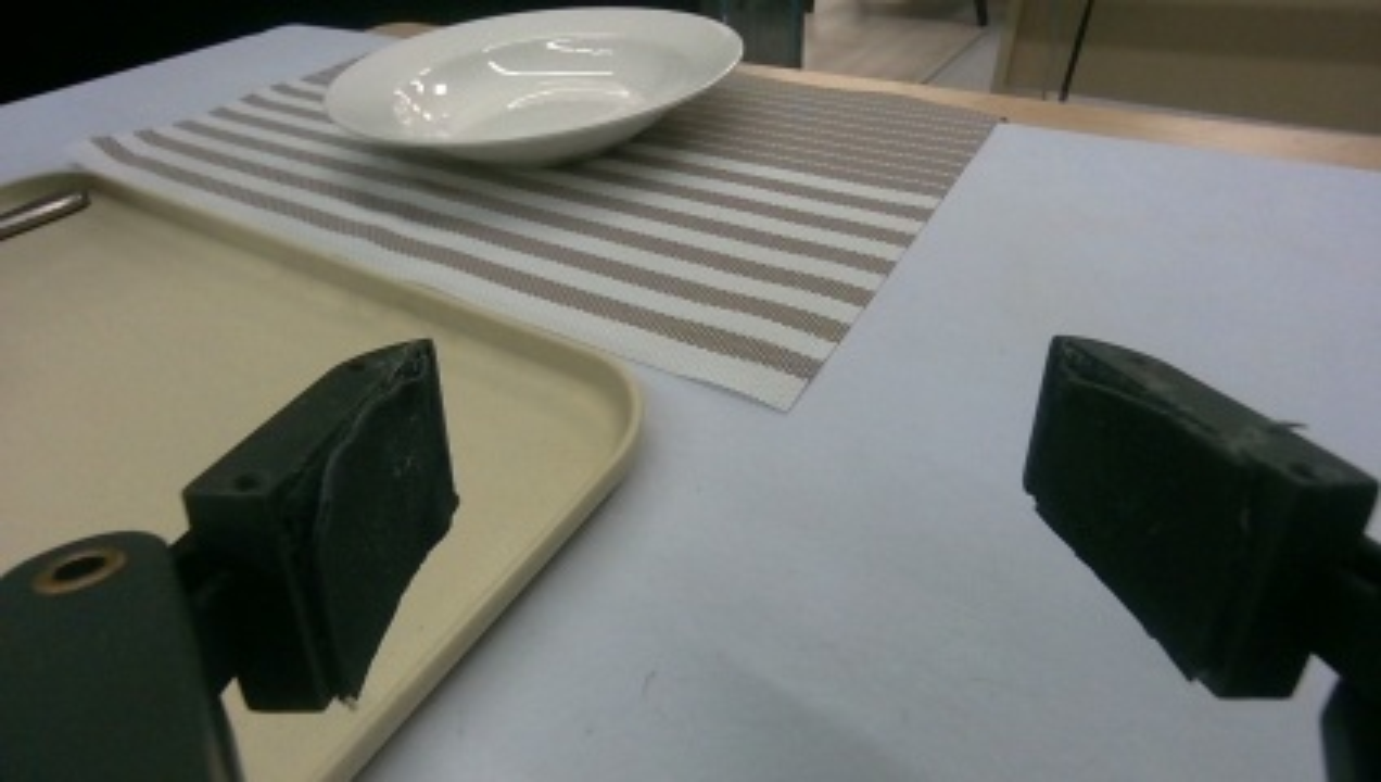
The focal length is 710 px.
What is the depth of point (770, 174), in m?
0.33
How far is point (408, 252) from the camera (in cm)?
29.4
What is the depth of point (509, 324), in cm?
22.7
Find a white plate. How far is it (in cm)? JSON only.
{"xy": [519, 89], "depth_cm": 41.8}
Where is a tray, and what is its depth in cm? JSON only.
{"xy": [180, 317], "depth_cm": 26.2}
